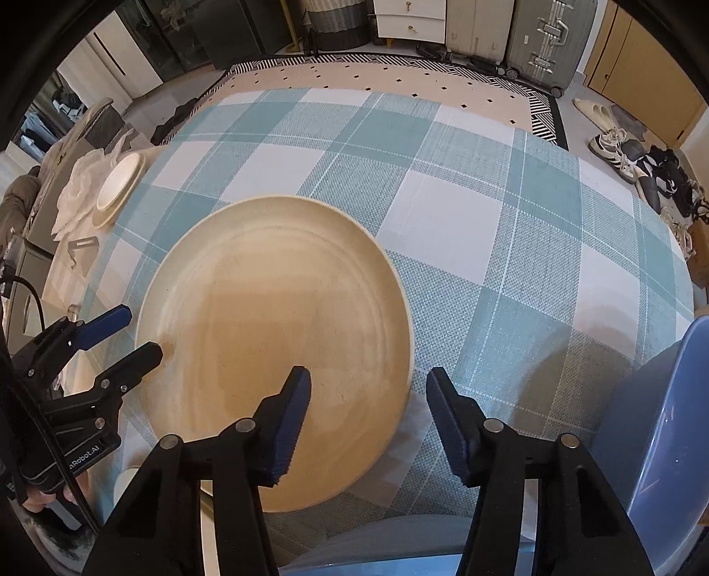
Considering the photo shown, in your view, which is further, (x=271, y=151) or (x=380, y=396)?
(x=271, y=151)

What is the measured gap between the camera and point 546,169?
0.20 meters

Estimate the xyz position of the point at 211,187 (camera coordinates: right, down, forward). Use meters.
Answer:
(-0.162, -0.125, 0.229)

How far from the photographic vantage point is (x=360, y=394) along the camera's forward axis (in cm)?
16.2

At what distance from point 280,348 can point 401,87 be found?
1.29 metres

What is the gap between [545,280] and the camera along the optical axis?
17.1 cm

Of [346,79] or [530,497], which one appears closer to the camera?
[530,497]

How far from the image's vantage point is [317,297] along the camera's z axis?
0.592ft

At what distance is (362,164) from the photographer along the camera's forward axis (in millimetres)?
212

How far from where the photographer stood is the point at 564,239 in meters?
0.18

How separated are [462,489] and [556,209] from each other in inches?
9.19

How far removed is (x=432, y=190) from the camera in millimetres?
198

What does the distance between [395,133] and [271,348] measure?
0.22 meters

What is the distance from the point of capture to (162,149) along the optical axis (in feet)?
0.91

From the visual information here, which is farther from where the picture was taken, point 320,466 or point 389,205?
point 389,205

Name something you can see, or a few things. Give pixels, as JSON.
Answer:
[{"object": "blue chair", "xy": [665, 443]}]

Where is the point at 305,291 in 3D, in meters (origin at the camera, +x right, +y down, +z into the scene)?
(-0.042, -0.011, 0.182)

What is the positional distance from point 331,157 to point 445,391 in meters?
0.21
